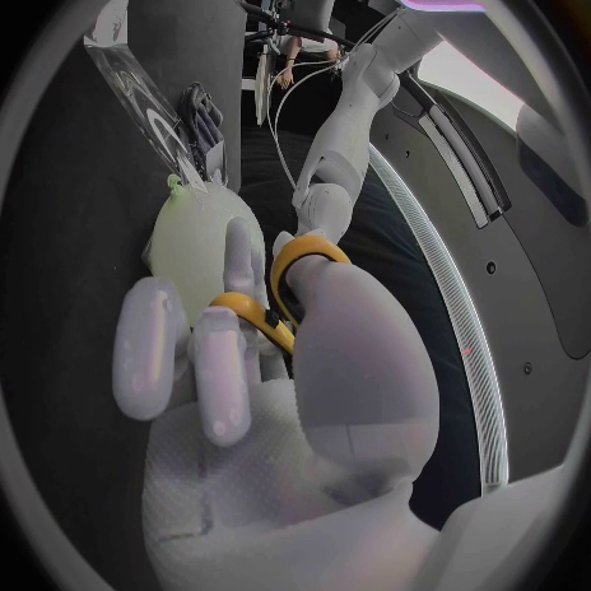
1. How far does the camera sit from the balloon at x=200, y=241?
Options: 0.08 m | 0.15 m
0.15 m
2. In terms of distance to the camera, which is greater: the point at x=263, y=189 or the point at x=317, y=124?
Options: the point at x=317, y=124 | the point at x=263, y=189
the point at x=317, y=124
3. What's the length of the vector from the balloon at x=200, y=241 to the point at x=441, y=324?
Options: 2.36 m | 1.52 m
1.52 m
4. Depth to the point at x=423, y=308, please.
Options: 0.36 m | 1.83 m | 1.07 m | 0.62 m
1.07 m
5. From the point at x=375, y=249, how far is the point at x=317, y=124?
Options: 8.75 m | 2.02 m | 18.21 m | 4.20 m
2.02 m
